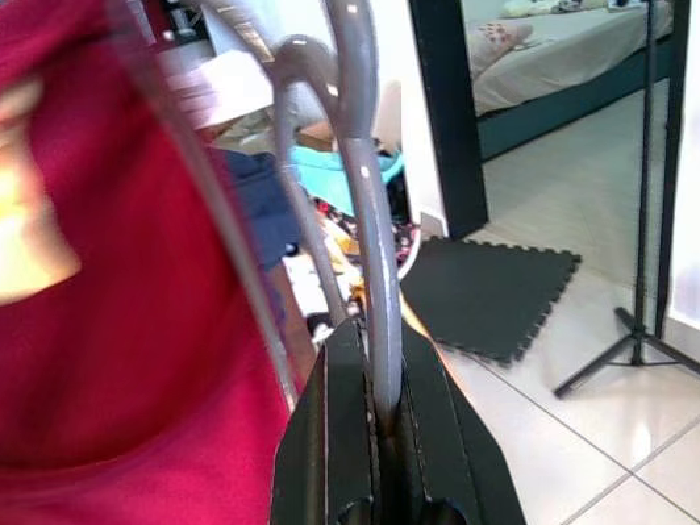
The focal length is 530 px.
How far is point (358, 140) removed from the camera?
0.074m

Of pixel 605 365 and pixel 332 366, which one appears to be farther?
pixel 605 365

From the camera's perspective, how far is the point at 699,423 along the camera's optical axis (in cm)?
95.3

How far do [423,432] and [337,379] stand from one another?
0.049 ft

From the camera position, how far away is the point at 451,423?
73mm

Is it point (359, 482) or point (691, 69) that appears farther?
point (691, 69)

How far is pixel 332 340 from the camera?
8.9 cm

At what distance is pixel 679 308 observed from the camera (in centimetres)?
106.1

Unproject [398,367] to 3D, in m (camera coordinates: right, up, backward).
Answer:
(0.007, -0.015, -0.078)

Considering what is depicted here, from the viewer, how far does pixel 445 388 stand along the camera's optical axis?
7.9 cm

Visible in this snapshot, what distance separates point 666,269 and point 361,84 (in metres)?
1.149

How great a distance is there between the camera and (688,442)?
932 millimetres

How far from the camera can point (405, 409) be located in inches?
2.97

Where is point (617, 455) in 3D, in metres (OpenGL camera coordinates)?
(0.468, -0.339, -0.946)

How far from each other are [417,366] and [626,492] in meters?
0.998

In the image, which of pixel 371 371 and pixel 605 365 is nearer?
pixel 371 371

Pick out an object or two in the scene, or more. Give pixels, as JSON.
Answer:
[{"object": "grey wire", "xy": [378, 279]}]

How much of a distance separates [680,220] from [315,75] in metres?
1.121
